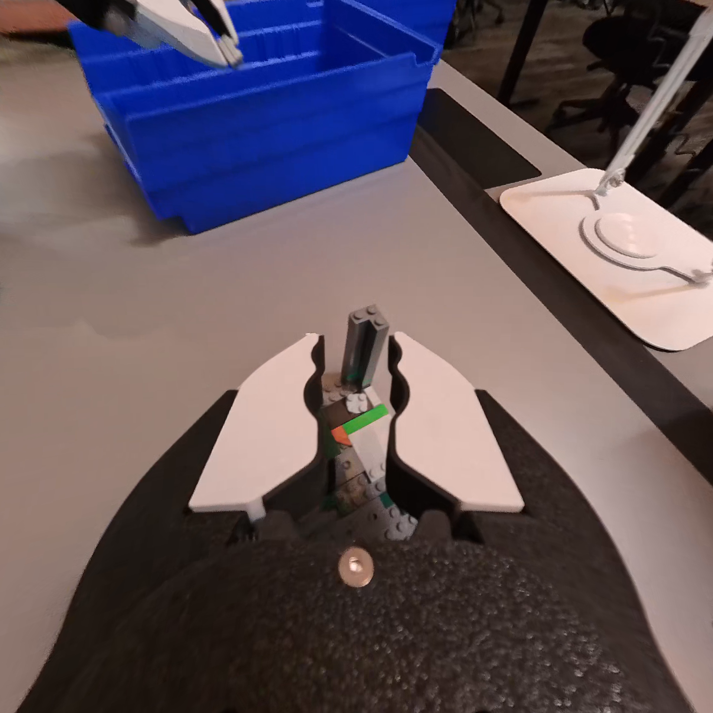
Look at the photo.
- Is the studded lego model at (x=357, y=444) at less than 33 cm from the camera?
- yep
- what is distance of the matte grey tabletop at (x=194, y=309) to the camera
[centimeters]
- Relative to the camera, the matte grey tabletop at (x=194, y=309) sits at a depth of 25 cm.
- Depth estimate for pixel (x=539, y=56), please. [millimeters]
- In camera coordinates, pixel (x=539, y=56) has a depth of 2524 mm.
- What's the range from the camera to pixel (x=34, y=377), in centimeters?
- Measured from the camera, pixel (x=34, y=377) is 21 cm away.
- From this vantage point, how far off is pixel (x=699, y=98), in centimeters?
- The range from the camera to pixel (x=699, y=98) is 119 cm.
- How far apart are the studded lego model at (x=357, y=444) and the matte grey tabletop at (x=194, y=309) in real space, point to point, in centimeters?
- The estimated distance from the matte grey tabletop at (x=194, y=309) to the studded lego model at (x=357, y=444) is 17 cm.
